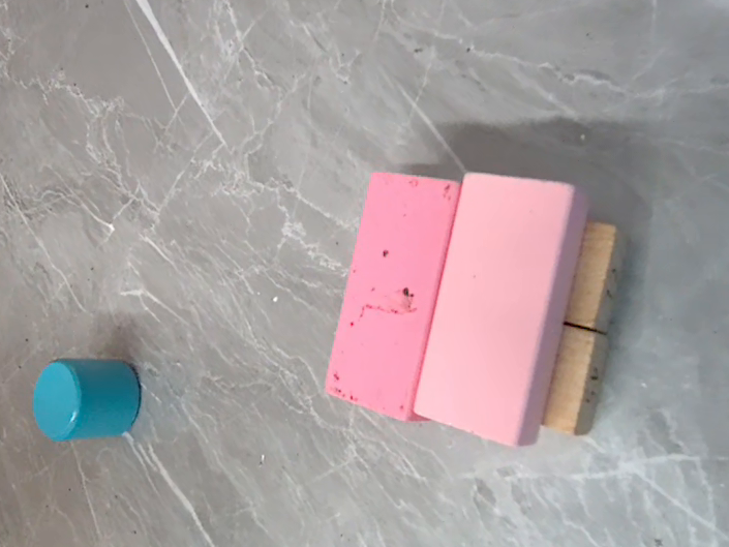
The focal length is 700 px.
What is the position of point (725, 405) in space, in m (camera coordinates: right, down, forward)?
(0.087, 0.030, 0.166)

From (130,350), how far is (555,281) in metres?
0.190

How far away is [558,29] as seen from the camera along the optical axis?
203 millimetres

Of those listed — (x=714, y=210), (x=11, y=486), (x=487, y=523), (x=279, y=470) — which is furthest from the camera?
(x=11, y=486)

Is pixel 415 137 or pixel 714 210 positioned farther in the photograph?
pixel 415 137

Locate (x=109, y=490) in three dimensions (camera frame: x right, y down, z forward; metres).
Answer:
(-0.105, 0.084, 0.283)

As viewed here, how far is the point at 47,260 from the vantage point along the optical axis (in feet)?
1.077

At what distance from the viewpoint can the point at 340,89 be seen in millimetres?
244

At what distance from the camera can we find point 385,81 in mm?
235

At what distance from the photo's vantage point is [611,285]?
0.577 feet

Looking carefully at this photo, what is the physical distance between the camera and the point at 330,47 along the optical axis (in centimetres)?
24.9

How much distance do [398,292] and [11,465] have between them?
236 mm

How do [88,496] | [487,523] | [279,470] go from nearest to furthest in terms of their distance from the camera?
[487,523] < [279,470] < [88,496]

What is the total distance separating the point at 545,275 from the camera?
0.540ft

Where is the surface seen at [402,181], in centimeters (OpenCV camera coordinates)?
(1.0, -2.3, 19.0)

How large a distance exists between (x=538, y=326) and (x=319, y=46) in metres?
0.137

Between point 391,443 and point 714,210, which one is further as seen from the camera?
point 391,443

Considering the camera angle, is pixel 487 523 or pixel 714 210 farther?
pixel 487 523

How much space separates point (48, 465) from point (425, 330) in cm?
21.4

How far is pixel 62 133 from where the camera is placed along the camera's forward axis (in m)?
0.334

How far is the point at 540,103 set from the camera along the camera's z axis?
203mm

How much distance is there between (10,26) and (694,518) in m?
0.381

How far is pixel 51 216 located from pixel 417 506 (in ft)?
0.738
